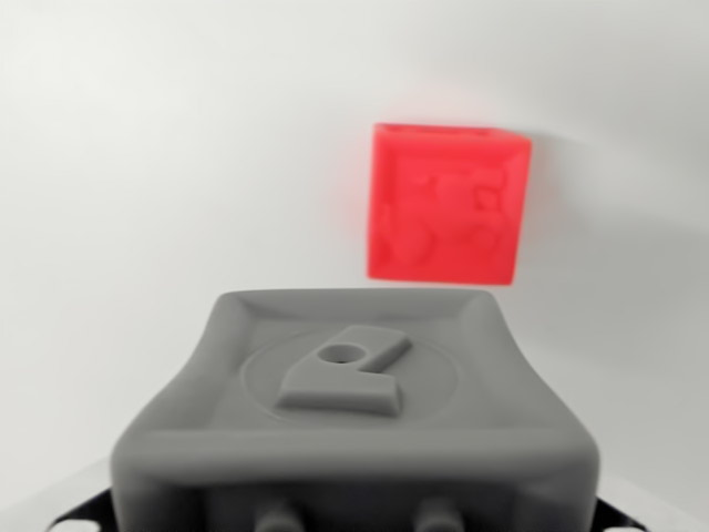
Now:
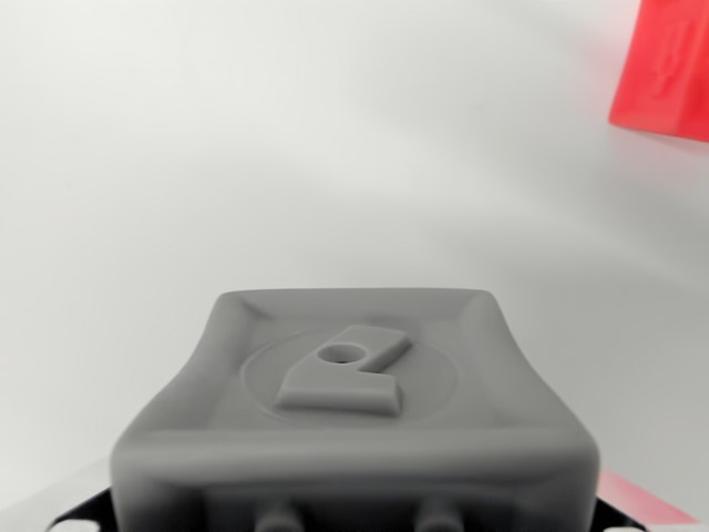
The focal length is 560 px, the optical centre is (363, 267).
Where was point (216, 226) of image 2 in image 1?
[41, 367]
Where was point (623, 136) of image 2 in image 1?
hidden
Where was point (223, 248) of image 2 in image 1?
[51, 385]
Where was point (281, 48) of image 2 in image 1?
[66, 213]
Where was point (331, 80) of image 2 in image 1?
[115, 234]
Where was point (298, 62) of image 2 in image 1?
[83, 223]
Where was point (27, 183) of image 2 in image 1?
out of view
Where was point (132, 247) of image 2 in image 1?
out of view
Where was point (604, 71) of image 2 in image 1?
[353, 201]
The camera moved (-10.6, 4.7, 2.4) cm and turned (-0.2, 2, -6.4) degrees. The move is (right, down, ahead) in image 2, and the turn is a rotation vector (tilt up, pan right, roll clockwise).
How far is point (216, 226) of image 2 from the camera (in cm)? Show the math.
Same point in image 1: (41, 367)
Lens distortion: small
With the camera's turn undone = (41, 367) rotated by (0.2, -2, 6.4) degrees = (5, 329)
Parallax in x = 5 - 216 = -211 px
Pixels from centre = 5 - 363 = -358 px
Depth = (focal length * move right - pixels from centre * move ahead) / parallax = (560 * (-10.6) - (-358) * 2.4) / (-211) = (-5936 - (-859.2)) / (-211) = -5076.8 / (-211) = 24.1 cm
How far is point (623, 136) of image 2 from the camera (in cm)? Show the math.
Same point in image 1: hidden, so can't triangulate
Estimated depth: about 23.2 cm
